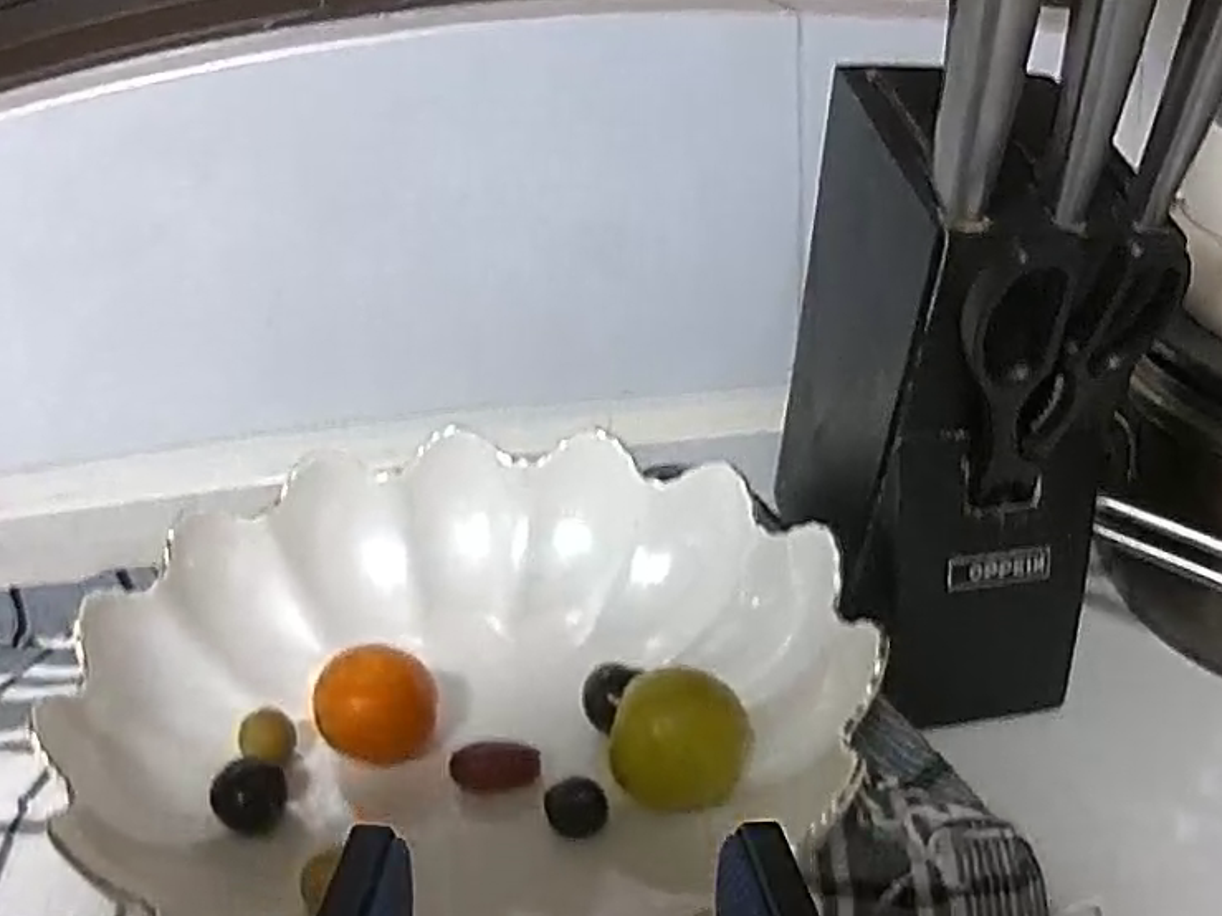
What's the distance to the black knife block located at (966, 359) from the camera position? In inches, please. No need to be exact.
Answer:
11 in
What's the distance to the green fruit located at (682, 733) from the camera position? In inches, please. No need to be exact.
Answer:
13 in
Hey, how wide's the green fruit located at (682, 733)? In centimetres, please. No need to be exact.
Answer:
4 cm
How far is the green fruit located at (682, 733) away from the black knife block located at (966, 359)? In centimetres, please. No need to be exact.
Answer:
14 cm
